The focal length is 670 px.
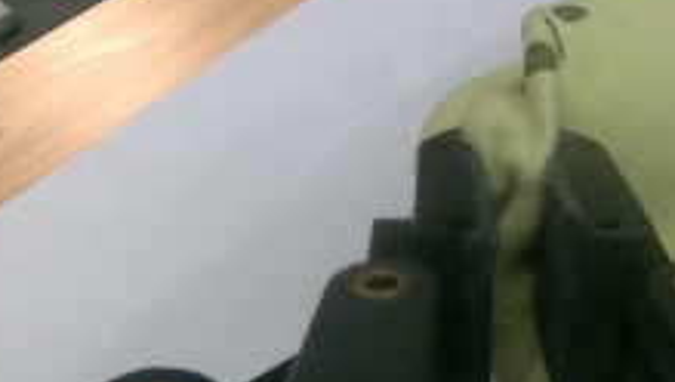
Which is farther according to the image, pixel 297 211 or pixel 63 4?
pixel 63 4

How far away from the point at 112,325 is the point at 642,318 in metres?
0.21

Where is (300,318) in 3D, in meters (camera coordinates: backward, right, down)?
(-0.243, -0.012, 0.046)

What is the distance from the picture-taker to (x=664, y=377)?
6.8 centimetres

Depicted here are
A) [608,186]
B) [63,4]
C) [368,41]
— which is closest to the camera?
[608,186]

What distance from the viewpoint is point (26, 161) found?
33.5cm

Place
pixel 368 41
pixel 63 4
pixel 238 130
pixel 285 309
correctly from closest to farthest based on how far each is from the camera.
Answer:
1. pixel 285 309
2. pixel 238 130
3. pixel 368 41
4. pixel 63 4

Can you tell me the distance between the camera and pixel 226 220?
0.27 meters

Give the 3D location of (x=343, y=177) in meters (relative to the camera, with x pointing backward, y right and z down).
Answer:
(-0.277, 0.004, -0.005)

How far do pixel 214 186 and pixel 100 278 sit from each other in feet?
0.18

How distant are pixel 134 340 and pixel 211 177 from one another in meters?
0.07

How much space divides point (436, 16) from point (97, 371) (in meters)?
0.21

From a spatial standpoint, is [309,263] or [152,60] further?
[152,60]

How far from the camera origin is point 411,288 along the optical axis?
79 millimetres

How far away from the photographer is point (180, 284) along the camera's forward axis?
10.19 inches

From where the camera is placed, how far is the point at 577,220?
3.33 inches

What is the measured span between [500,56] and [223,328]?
0.17m

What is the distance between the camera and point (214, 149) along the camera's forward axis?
29.4 centimetres

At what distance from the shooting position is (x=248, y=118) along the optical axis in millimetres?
302

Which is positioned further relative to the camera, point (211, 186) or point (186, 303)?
point (211, 186)

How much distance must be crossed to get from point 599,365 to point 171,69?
308mm

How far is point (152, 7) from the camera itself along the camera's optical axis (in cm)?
38.5

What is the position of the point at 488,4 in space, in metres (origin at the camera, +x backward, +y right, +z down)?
(-0.324, 0.074, -0.090)
